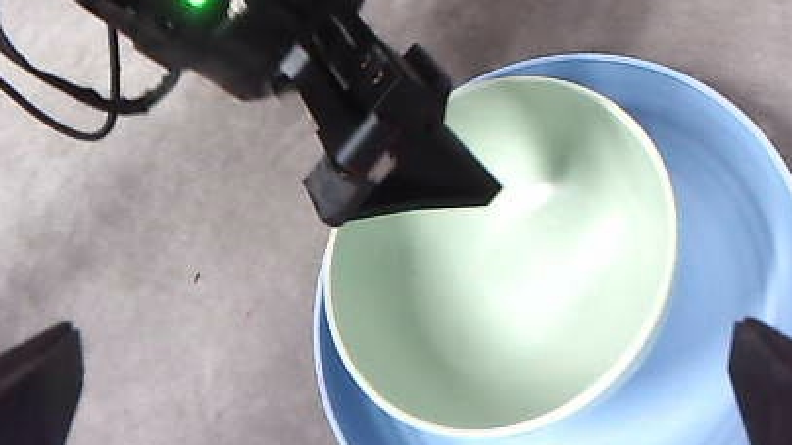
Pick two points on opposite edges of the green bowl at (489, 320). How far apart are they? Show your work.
Actual size ~ 13.9 cm
Edge pixels: (389, 411), (637, 122)
Size in pixels = sqrt((637 - 389)**2 + (411 - 122)**2) = 381 px
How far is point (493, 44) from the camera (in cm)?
43.2
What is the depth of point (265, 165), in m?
0.466
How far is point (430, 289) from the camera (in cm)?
36.8
